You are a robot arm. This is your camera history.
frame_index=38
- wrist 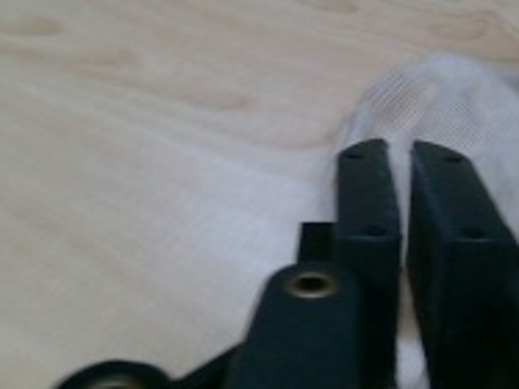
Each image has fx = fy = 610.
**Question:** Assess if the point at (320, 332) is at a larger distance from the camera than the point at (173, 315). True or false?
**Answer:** False

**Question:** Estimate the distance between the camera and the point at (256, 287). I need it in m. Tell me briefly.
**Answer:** 0.169 m or so.

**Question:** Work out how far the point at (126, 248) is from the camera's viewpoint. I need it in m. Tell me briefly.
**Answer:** Around 0.182 m.

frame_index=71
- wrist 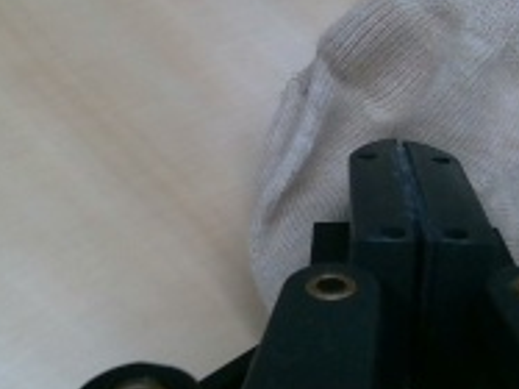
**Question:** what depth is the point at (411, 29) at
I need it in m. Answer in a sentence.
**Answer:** The depth is 0.092 m.

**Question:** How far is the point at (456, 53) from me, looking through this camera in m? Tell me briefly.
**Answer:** Estimated at 0.093 m.

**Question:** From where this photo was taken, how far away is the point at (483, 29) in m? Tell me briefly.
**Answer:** Around 0.093 m.

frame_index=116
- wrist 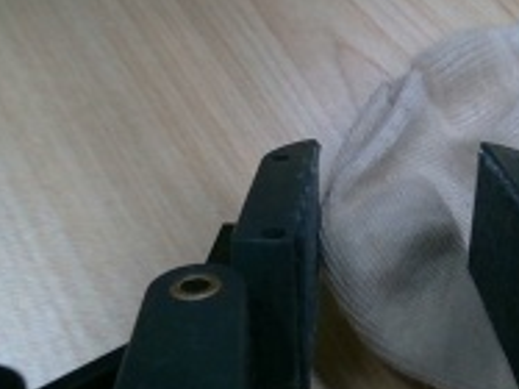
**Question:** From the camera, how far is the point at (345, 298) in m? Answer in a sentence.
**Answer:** The camera is 0.094 m from the point at (345, 298).

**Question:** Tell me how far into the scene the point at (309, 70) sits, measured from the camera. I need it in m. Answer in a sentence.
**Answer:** It's 0.140 m away.

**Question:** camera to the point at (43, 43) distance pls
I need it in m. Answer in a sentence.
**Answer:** It's 0.143 m away.

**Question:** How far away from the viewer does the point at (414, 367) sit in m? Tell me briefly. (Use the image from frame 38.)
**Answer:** 0.147 m, roughly.

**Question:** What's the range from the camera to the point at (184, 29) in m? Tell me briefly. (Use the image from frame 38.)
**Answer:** Around 0.230 m.

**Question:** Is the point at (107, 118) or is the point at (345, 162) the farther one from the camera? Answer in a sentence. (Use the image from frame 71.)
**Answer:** The point at (107, 118) is the more distant one.

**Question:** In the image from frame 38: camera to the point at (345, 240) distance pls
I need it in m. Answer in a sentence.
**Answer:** The camera is 0.074 m from the point at (345, 240).

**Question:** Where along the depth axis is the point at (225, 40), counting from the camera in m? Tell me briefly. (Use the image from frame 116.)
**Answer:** 0.144 m or so.

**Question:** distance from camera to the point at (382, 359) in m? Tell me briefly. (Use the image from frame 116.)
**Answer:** Roughly 0.106 m.

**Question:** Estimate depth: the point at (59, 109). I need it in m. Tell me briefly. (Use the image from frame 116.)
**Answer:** Estimated at 0.135 m.

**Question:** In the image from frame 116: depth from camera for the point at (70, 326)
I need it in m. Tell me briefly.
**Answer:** 0.114 m or so.

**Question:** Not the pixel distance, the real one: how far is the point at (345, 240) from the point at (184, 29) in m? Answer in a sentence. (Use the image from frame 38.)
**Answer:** It's about 0.173 m.

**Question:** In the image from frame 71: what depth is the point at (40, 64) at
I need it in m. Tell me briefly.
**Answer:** Around 0.136 m.

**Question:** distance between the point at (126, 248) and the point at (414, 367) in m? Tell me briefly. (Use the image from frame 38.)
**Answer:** Roughly 0.088 m.

